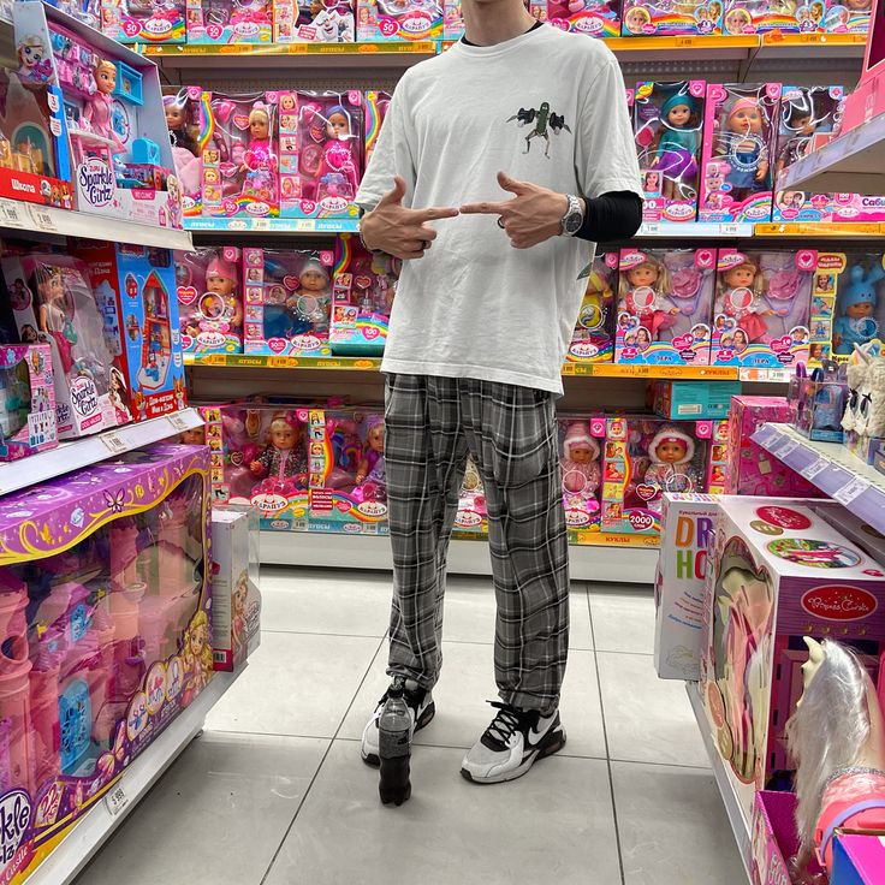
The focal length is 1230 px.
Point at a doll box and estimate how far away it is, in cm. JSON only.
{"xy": [681, 583], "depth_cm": 259.8}
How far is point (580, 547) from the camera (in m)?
3.851
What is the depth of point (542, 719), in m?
2.655
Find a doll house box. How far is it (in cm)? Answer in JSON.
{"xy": [138, 322], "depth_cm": 242.3}
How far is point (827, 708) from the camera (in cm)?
185.4
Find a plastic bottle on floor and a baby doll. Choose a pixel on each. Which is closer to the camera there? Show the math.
Plastic bottle on floor: pixel (395, 748), depth ~ 250.6 cm
Baby doll: pixel (677, 144), depth ~ 358.5 cm
Comparison: 250.6 < 358.5
Closer: plastic bottle on floor
